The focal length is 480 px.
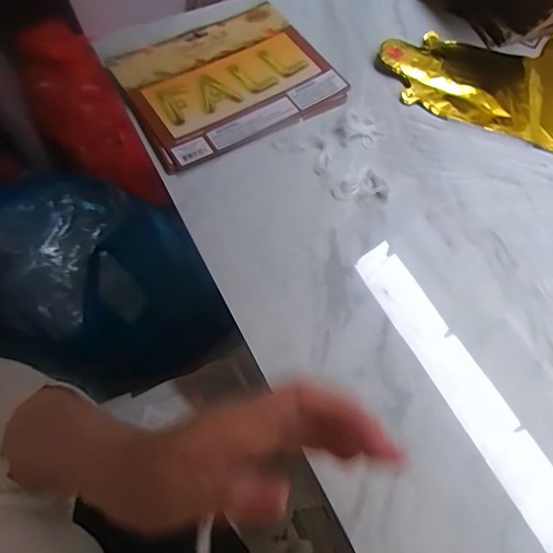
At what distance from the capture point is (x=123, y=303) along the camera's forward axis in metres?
0.782

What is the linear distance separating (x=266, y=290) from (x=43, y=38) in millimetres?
960

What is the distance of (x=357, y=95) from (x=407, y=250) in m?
0.188

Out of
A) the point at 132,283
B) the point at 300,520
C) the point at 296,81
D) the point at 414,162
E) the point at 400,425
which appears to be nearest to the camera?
the point at 400,425

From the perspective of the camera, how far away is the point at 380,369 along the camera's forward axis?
365mm

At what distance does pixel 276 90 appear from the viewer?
49.1cm

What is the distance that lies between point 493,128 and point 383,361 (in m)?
0.275

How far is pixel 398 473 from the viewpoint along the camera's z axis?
1.063ft

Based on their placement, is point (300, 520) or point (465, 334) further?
point (300, 520)

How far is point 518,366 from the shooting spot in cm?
35.5

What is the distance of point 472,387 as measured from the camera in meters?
0.349

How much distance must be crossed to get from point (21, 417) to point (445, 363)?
0.298 meters

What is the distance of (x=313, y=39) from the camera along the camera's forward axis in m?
0.548

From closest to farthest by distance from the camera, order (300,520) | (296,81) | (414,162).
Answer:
(414,162) < (296,81) < (300,520)

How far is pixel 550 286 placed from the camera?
0.385 m

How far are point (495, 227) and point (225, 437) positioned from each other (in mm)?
307

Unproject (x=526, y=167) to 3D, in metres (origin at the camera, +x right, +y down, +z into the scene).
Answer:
(0.247, -0.107, 0.435)

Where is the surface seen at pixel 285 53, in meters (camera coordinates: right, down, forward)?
(0.012, -0.244, 0.513)

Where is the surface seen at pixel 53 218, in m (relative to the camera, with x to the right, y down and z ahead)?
(-0.396, -0.106, 0.923)

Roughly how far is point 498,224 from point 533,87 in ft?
0.624

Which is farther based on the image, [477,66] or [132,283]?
[132,283]

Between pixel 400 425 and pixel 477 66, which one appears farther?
pixel 477 66

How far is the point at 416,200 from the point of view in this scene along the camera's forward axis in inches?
16.59
